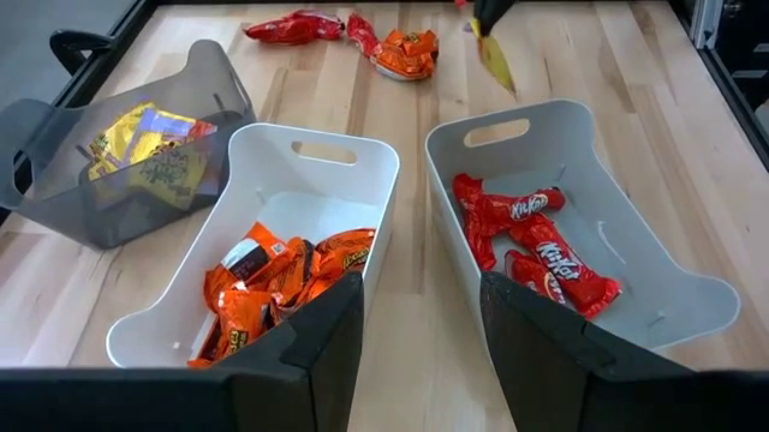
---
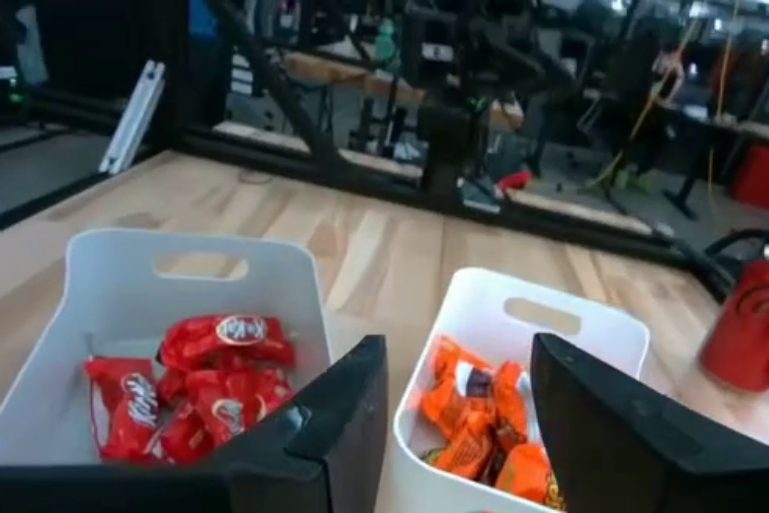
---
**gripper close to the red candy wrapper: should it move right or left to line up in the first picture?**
Right.

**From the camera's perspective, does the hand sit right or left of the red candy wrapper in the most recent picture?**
Right.

